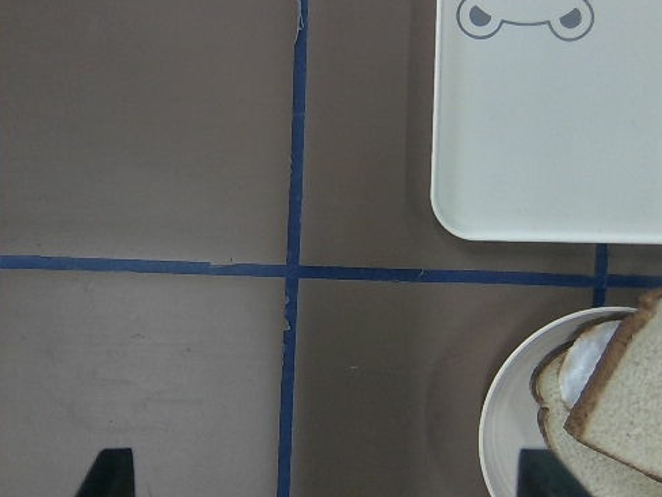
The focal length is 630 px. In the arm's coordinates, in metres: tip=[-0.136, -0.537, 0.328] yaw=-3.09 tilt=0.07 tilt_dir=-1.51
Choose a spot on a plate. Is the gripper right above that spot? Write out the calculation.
Plate: at (508, 420)
Where the gripper would land: (289, 296)
Error right in the image ≈ 0.170 m
Error up in the image ≈ -0.100 m
Image right, in the arm's axes = (cos(yaw), sin(yaw)) = (cos(-3.09), sin(-3.09)) = (-0.999, -0.052)
Image up, in the arm's axes = (-sin(yaw), cos(yaw)) = (0.052, -0.999)
Move = error right * image right + error up * image up = 0.170 * (-0.999, -0.052) + (-0.100) * (0.052, -0.999) = (-0.175, 0.091) m
New position = tip + move = (-0.136, -0.537) + (-0.175, 0.091) = (-0.311, -0.446) m
Distance to move = sqrt((-0.175)^2 + 0.091^2) = 0.197 m
Lined up (within 0.02 m)? 0.197 >= 0.02, so no
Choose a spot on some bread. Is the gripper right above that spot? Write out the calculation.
Bread: at (638, 412)
Where the gripper would land: (289, 296)
Error right in the image ≈ 0.250 m
Error up in the image ≈ -0.082 m
Image right, in the arm's axes = (cos(yaw), sin(yaw)) = (cos(-3.09), sin(-3.09)) = (-0.999, -0.052)
Image up, in the arm's axes = (-sin(yaw), cos(yaw)) = (0.052, -0.999)
Move = error right * image right + error up * image up = 0.250 * (-0.999, -0.052) + (-0.082) * (0.052, -0.999) = (-0.254, 0.069) m
New position = tip + move = (-0.136, -0.537) + (-0.254, 0.069) = (-0.390, -0.468) m
Distance to move = sqrt((-0.254)^2 + 0.069^2) = 0.263 m
Lined up (within 0.02 m)? 0.263 >= 0.02, so no
